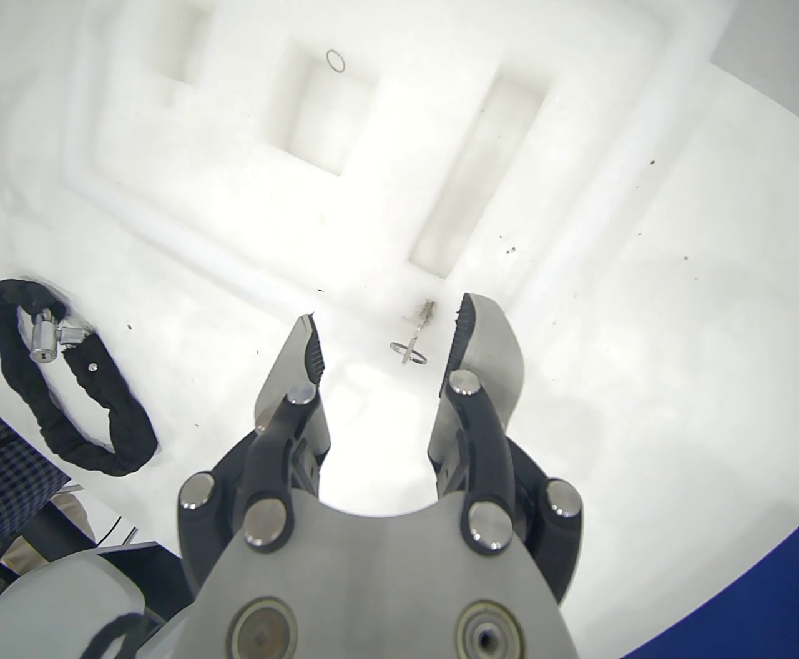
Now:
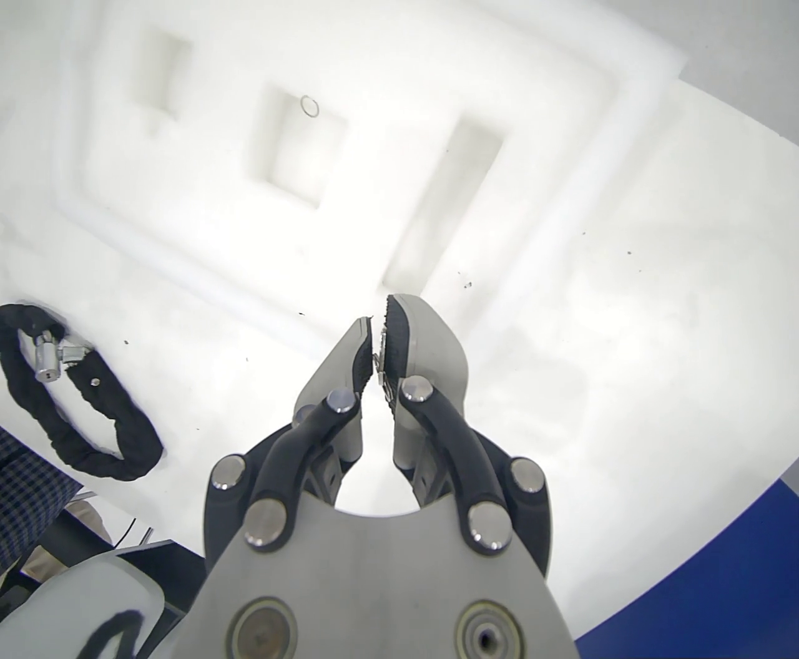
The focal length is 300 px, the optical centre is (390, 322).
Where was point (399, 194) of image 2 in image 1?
[429, 163]
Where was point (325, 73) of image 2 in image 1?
[356, 33]
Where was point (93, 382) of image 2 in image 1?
[91, 367]
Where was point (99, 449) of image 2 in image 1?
[90, 439]
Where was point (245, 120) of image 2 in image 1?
[268, 83]
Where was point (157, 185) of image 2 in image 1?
[171, 153]
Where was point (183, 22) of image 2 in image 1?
out of view
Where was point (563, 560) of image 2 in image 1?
[585, 588]
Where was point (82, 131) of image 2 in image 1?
[99, 96]
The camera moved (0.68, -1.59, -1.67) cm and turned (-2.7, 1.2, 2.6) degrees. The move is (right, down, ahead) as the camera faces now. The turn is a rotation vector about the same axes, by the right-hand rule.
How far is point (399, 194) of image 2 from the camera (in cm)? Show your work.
Match in image 1: (429, 163)
Lens distortion: small
Corrected for the turn = (429, 163) rotated by (2.7, -1.2, -2.6) degrees = (416, 143)
Shift in y = 143 - 194 = -51 px
Pixels from centre = 143 - 322 = -179 px
Depth = (focal length · move down - pixels from centre · move ahead) / shift = (300 · (-1.59) - (-179) · (-1.67)) / (-51) = (-477 - 298.93) / (-51) = -775.93 / (-51) = 15.2 cm
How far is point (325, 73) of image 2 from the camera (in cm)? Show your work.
Match in image 1: (356, 33)
Lens distortion: too large to triangulate
Depth ≈ 13.5 cm
